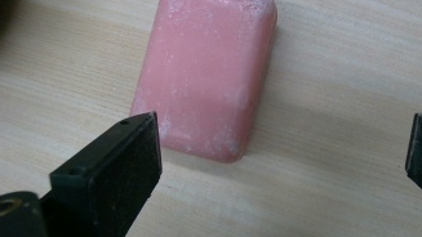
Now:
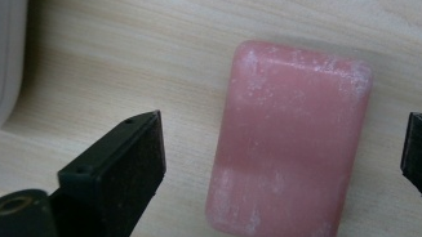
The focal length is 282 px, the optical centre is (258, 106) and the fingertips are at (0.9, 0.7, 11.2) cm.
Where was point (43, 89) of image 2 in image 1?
[12, 35]
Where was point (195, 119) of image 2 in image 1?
[138, 59]
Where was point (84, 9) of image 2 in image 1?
out of view
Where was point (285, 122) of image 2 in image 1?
[196, 39]
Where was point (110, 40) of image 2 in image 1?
out of view
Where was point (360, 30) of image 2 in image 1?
out of view
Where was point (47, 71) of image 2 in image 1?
[18, 20]
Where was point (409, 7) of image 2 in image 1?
out of view
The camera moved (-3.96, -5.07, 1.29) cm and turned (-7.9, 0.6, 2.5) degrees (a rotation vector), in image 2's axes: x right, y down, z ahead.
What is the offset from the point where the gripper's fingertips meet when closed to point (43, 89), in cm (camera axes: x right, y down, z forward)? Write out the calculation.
In image 1: (12, 35)
Lens distortion: small
With the camera's turn undone = (12, 35) rotated by (7.9, -0.6, -2.5) degrees = (-8, 3)
Parallax in y = 3 - 89 = -86 px
Pixels from centre = 3 - 106 = -103 px
Depth = (focal length * move down - pixels from centre * move ahead) / parallax = (282 * (-5.07) - (-103) * 1.29) / (-86) = (-1429.74 - (-132.87)) / (-86) = -1296.87 / (-86) = 15.1 cm
Right of the camera ~ -11.7 cm
Down from the camera ~ -0.9 cm
Offset = (right, down, depth) - fingertips = (-11.7, -0.9, 15.1) - (0.9, 0.7, 11.2) = (-12.6, -1.6, 3.9) cm
Between the fingers? no
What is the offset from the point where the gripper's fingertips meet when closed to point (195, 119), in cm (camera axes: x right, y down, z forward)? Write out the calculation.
In image 1: (138, 59)
Lens distortion: small
With the camera's turn undone = (138, 59) rotated by (7.9, -0.6, -2.5) degrees = (128, 23)
Parallax in y = 23 - 119 = -96 px
Pixels from centre = 23 - 106 = -83 px
Depth = (focal length * move down - pixels from centre * move ahead) / parallax = (282 * (-5.07) - (-83) * 1.29) / (-96) = (-1429.74 - (-107.07)) / (-96) = -1322.67 / (-96) = 13.8 cm
Right of the camera = (x - centre x) * depth / focal length = (195 - 258) * 13.8 / 282 = -3.1 cm
Down from the camera = (y - centre y) * depth / focal length = (119 - 106) * 13.8 / 282 = 0.6 cm
Offset = (right, down, depth) - fingertips = (-3.1, 0.6, 13.8) - (0.9, 0.7, 11.2) = (-4.0, -0.1, 2.6) cm
Between the fingers? no
